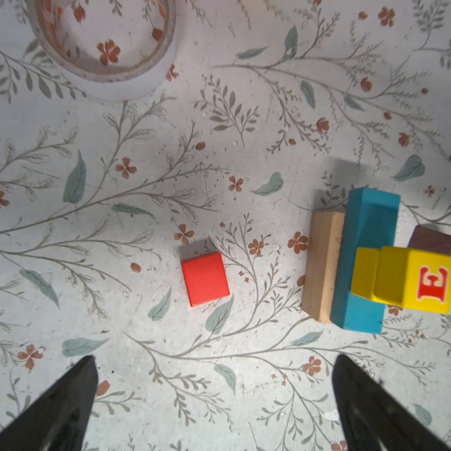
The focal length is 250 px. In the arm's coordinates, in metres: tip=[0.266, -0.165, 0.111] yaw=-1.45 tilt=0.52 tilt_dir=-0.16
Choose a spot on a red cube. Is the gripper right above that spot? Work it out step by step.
Red cube: pixel (205, 278)
Going straight down, the gripper lands at: (192, 306)
Offset right in the picture ≈ 0.009 m
Offset up in the picture ≈ 0.019 m
Picture right, in the arm's axes = (cos(yaw), sin(yaw)) = (cos(-1.45), sin(-1.45)) = (0.121, -0.993)
Picture up, in the arm's axes = (-sin(yaw), cos(yaw)) = (0.993, 0.121)
Move = offset right · picture right + offset up · picture up = 0.009 · (0.121, -0.993) + 0.019 · (0.993, 0.121) = (0.020, -0.007) m
Goal = tip + move = (0.266, -0.165) + (0.020, -0.007) = (0.286, -0.172) m
Distance to move = √(0.020² + (-0.007)²) = 0.021 m
Lined up (within 0.02 m)? 0.021 ≥ 0.02, so no
